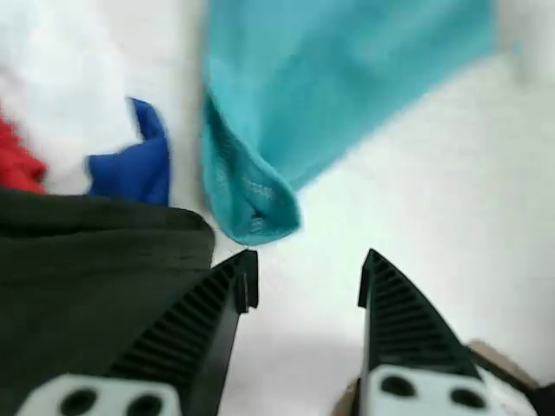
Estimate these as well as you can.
Q: Who's closer to the camera, the spot at (349, 357) or the spot at (39, 109)?
A: The spot at (39, 109).
Q: How far is the spot at (39, 109) located from the spot at (161, 365) in centimeters?
A: 13.6 cm.
Q: What is the distance between the camera and the spot at (96, 183) in centimeters?
A: 16.6 cm.
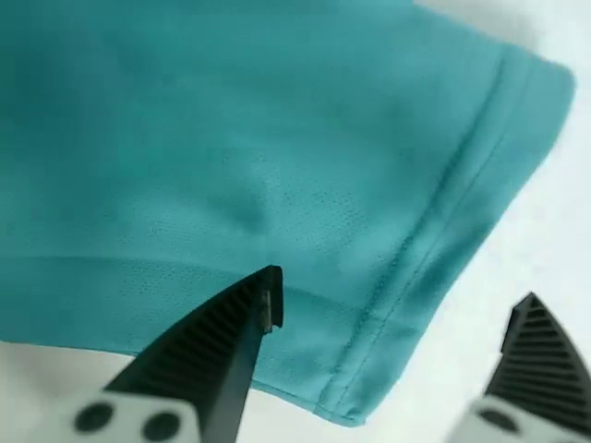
Q: Who's closer to the camera, the spot at (248, 135) or the spot at (482, 350)?
A: The spot at (248, 135).
Q: How far is the spot at (248, 135) located from the spot at (490, 201) in centimeters?
A: 8.8 cm.
Q: What is the distance between the camera and the spot at (198, 392) in centimeters?
A: 8.1 cm.
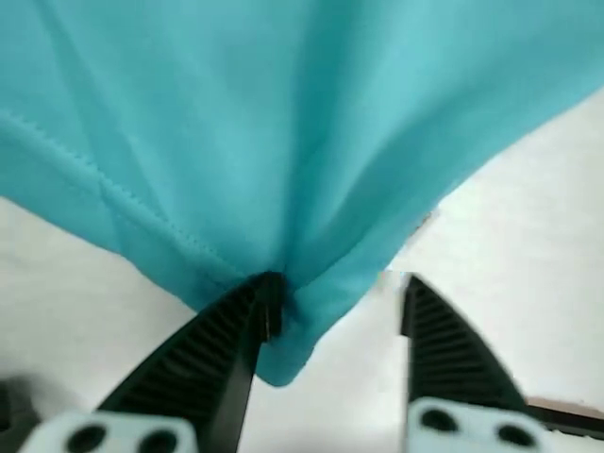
Q: Who's closer to the camera, the spot at (323, 92) or the spot at (41, 406)?
A: The spot at (323, 92).
Q: How far is the spot at (549, 270) located from the spot at (41, 406) in centimeters?
A: 17.7 cm.
Q: What is the distance between the camera and the spot at (106, 202) in centimeters?
A: 12.2 cm.
